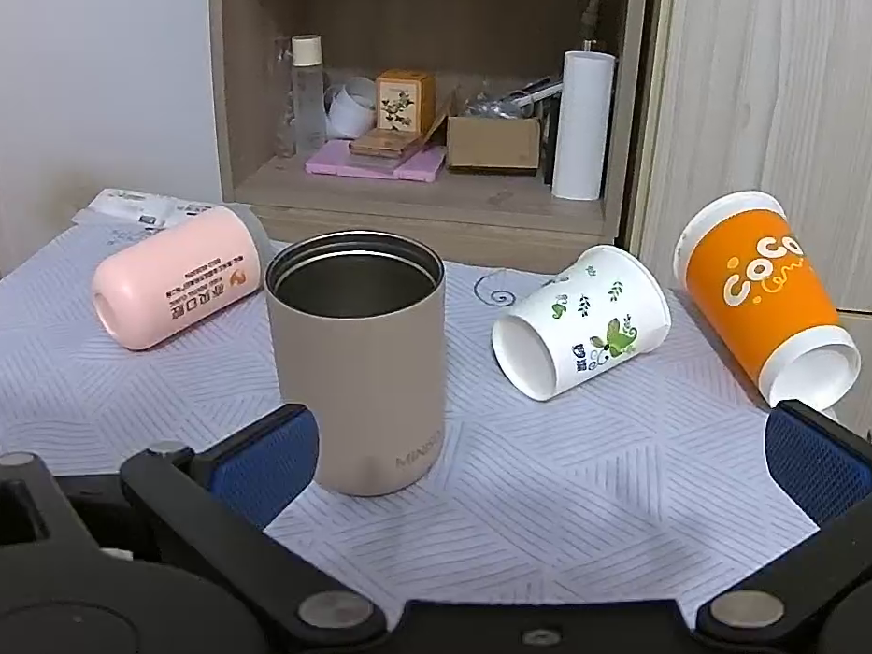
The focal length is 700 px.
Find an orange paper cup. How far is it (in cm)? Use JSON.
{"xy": [768, 301], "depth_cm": 38.0}
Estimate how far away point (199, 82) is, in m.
1.101
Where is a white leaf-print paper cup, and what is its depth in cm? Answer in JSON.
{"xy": [581, 321], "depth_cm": 36.1}
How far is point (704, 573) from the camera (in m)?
0.273
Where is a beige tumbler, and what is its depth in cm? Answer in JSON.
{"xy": [362, 362], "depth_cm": 25.8}
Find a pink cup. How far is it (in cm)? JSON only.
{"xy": [175, 289], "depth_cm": 36.7}
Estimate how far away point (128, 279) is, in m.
0.352
